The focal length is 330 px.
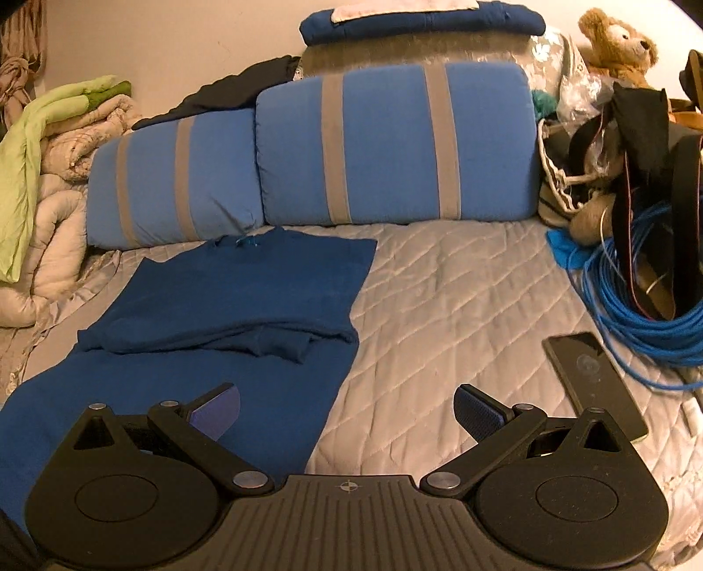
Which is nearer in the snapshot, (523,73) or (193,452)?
(193,452)

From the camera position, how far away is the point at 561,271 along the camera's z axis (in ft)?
1.469

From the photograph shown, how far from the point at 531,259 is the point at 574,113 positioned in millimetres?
321

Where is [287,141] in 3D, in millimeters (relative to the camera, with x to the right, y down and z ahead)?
(-133, -355, 633)

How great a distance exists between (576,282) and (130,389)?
2.148 feet

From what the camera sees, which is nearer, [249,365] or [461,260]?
[249,365]

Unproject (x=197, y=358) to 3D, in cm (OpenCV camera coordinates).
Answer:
(-19.5, 6.5, 38.7)

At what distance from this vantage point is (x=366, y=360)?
374 millimetres

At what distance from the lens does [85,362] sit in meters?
0.393

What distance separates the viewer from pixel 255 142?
2.220ft

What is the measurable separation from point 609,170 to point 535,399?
1.467ft

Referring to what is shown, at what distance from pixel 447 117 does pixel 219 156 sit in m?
0.512

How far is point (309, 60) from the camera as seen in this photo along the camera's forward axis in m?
0.640

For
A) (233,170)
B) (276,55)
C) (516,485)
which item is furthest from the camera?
(276,55)

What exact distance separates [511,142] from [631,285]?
0.359m

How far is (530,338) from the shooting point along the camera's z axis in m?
0.352

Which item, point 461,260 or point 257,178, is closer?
point 461,260

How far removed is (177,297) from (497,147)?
0.649 metres

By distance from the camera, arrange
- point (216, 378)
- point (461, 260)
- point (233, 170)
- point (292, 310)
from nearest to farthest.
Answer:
point (216, 378)
point (292, 310)
point (461, 260)
point (233, 170)

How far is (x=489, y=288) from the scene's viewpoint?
17.39 inches

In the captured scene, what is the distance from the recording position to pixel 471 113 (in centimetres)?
52.7

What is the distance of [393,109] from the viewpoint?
0.562 metres

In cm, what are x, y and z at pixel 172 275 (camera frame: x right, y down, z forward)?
(-36.1, -6.6, 60.0)
